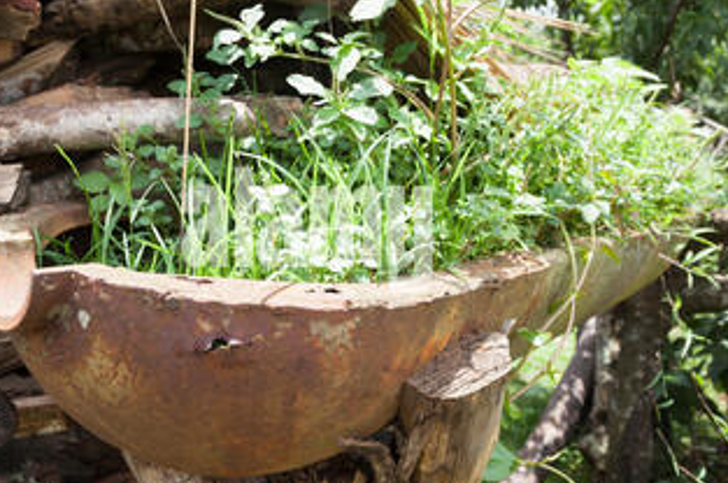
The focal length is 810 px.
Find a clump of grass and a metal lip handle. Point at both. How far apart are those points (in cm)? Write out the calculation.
Clump of grass: pixel (398, 170), depth ≈ 100.0 cm
Metal lip handle: pixel (15, 258), depth ≈ 73.2 cm
Offset in the image plane ≈ 39.5 cm
Depth offset = 100.0 − 73.2 = 26.8 cm
Distance = √(offset in the image plane² + depth offset²) = √(39.5² + 26.8²) = 47.7 cm
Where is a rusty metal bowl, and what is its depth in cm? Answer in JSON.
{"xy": [259, 344], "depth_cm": 67.0}
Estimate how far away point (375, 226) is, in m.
0.858
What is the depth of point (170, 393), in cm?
69.1
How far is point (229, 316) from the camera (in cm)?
66.6
